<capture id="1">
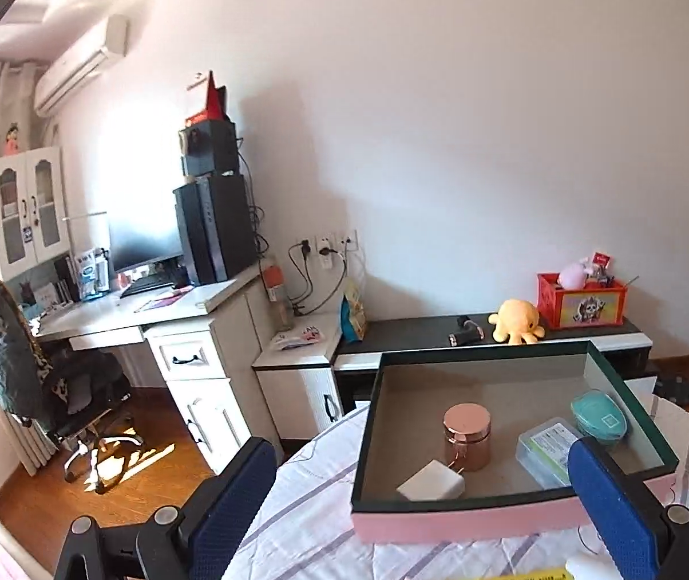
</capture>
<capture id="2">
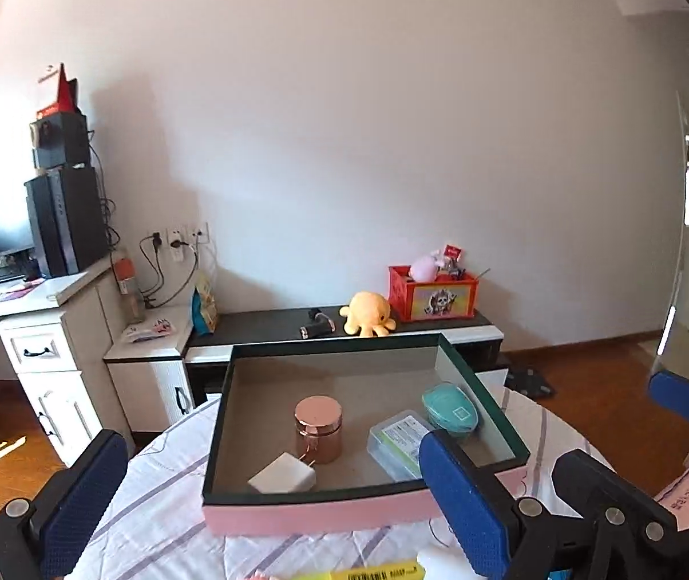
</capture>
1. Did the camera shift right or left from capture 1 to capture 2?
right
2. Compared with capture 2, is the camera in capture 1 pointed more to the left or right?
left
